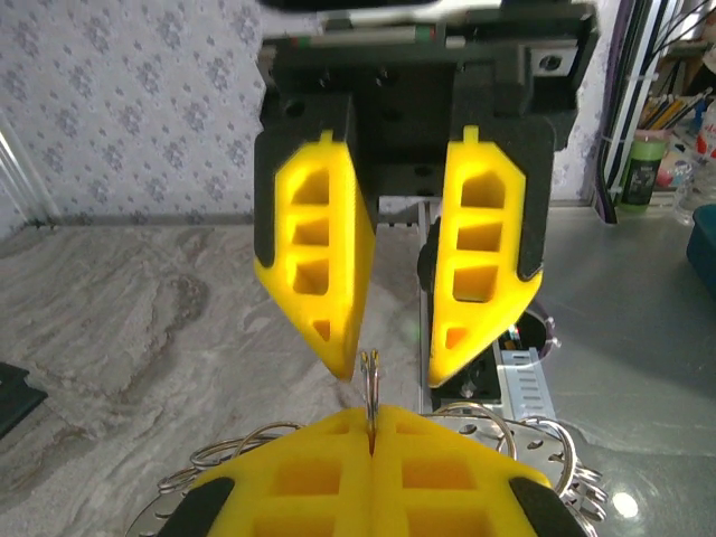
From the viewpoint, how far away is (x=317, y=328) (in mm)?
116

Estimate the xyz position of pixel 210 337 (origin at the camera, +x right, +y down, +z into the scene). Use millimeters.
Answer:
(-188, 84, 539)

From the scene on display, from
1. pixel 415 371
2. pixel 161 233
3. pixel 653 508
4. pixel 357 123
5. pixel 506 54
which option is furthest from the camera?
pixel 161 233

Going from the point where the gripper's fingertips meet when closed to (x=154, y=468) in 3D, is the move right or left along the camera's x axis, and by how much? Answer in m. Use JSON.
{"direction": "left", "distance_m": 0.196}

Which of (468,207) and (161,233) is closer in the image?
(468,207)

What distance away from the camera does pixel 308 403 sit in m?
0.453

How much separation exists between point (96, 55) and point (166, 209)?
275 mm

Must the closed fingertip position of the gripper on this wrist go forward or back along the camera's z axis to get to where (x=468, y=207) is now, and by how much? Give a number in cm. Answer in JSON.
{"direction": "forward", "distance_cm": 2.6}

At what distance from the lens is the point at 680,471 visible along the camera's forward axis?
14.66 inches

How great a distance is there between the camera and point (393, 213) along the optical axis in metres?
0.786

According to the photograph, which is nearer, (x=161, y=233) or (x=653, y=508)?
(x=653, y=508)

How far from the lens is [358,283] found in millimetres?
128

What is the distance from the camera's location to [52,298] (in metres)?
0.619

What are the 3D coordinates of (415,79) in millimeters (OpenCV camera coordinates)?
(14, -52, 120)

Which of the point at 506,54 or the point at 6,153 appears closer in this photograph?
the point at 506,54

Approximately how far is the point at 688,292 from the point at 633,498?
0.306 metres

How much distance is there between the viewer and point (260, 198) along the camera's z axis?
119mm

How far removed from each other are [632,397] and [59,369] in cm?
63.0

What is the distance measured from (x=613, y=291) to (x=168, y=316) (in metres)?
0.577

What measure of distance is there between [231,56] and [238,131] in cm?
11.6

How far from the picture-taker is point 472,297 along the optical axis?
11.8cm

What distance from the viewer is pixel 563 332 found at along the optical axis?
0.507 meters

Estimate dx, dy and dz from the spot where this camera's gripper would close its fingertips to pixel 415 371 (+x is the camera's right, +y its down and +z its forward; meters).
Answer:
(0.055, 0.076, 0.384)

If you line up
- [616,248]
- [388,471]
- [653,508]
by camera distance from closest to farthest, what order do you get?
[388,471]
[653,508]
[616,248]

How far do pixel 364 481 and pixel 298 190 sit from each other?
8.0 centimetres

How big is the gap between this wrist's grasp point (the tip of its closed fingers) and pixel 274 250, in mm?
53

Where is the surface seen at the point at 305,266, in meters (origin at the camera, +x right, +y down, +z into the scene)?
(-0.016, -0.001, 0.119)
